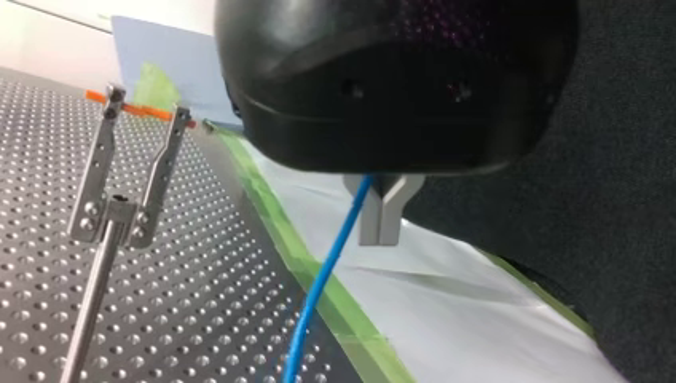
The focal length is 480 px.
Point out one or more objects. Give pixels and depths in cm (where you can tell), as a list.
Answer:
- blue cable (322, 280)
- forked clip (93, 184): 18.7 cm

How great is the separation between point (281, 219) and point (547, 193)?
1.457 feet

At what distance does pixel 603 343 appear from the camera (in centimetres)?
60.6

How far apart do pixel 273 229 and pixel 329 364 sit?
0.704 ft

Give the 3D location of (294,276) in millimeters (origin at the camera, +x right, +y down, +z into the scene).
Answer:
(-46, 66, 456)

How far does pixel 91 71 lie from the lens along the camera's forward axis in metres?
1.03

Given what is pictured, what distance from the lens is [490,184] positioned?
2.648 feet

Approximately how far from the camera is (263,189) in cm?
64.6

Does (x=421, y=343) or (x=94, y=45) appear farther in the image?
(x=94, y=45)

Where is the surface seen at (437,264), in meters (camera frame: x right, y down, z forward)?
(0.130, 0.079, 0.670)

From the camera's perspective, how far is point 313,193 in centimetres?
73.9

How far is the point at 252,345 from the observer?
0.34 meters

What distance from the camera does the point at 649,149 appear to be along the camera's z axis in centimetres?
60.4

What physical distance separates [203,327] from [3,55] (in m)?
1.00

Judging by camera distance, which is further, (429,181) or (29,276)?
(429,181)

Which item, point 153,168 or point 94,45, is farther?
point 94,45

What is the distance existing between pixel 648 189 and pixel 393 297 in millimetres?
355

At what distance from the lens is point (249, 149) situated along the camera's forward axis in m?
0.80
